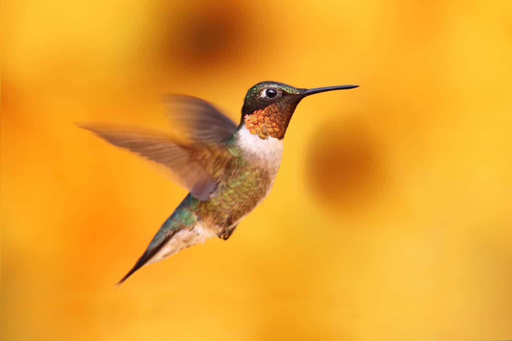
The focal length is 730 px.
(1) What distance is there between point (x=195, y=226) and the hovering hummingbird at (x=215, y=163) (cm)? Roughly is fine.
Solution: approx. 2 centimetres
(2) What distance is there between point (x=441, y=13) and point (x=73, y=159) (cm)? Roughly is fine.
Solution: approx. 13 centimetres
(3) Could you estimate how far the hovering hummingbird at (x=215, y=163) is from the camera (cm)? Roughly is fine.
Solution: approx. 20 centimetres
